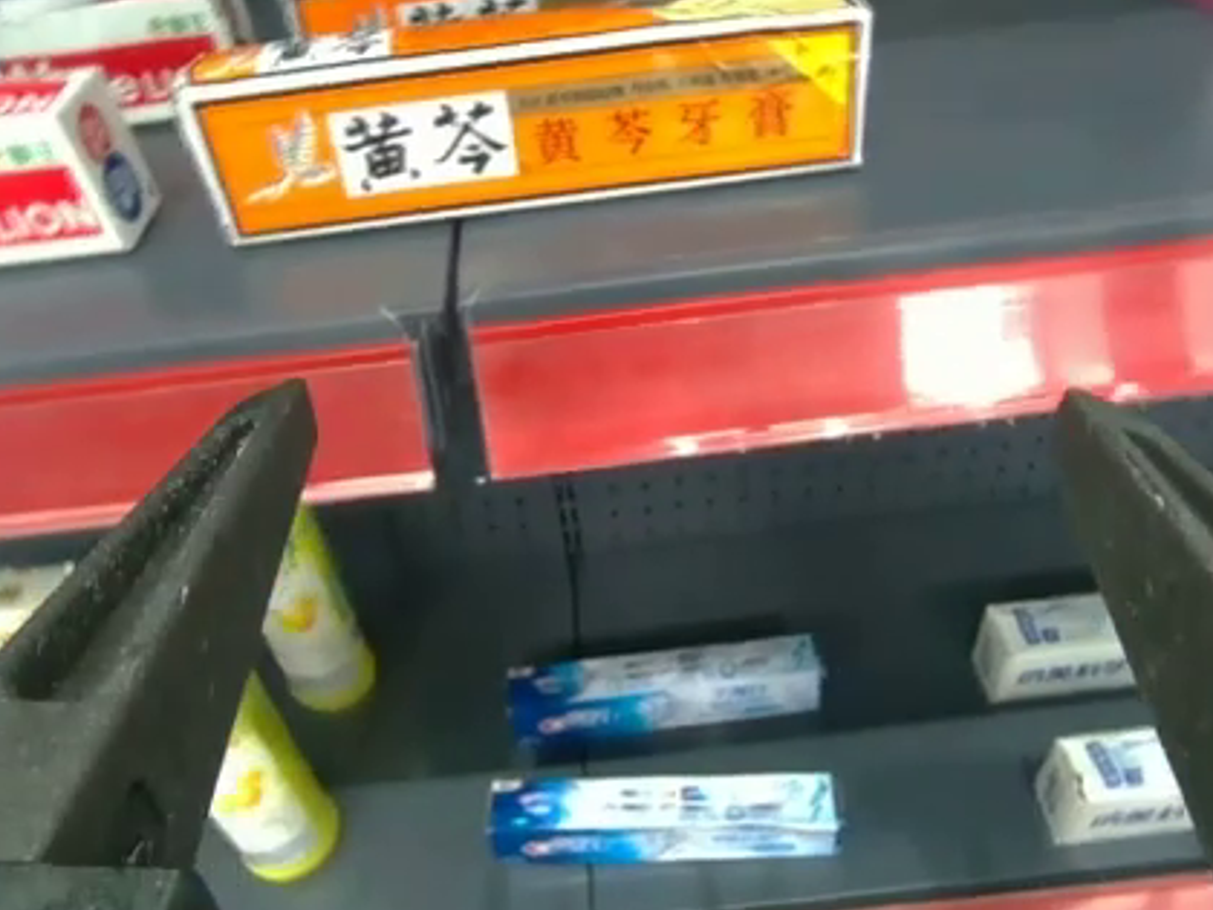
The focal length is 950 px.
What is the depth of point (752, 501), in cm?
73.1
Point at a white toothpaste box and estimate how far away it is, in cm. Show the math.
Pixel: (1046, 651)
Endpoints: (1045, 598), (1056, 693)
Apparent span = sqrt((1056 - 1045)**2 + (693 - 598)**2) = 96 px
True span ~ 6.1 cm
Distance = focal length * true span / apparent span = 950 * 6.1 / 96 = 60.4 cm
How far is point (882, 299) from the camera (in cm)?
23.9
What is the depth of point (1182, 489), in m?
0.106
